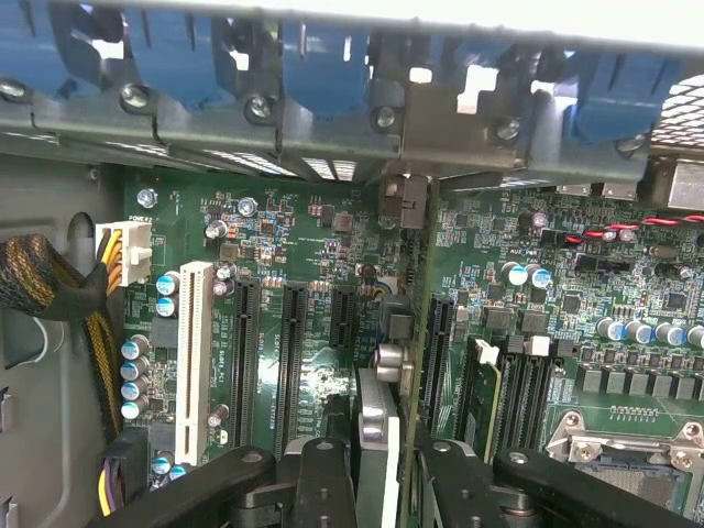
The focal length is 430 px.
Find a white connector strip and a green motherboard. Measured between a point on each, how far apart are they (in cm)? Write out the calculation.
White connector strip: pixel (196, 363), depth ≈ 17.9 cm
Green motherboard: pixel (319, 264), depth ≈ 18.5 cm
Difference in the image plane ≈ 6.5 cm
Depth difference = 18.5 - 17.9 = 0.6 cm
Straight-line distance = √(difference in the image plane² + depth difference²) = √(6.5² + 0.6²) = 6.5 cm
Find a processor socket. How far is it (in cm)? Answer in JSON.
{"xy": [627, 451], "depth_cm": 19.6}
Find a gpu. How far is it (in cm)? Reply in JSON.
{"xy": [377, 430], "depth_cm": 11.8}
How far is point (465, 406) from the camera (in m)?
0.19
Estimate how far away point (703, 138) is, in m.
0.13
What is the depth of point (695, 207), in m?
0.15
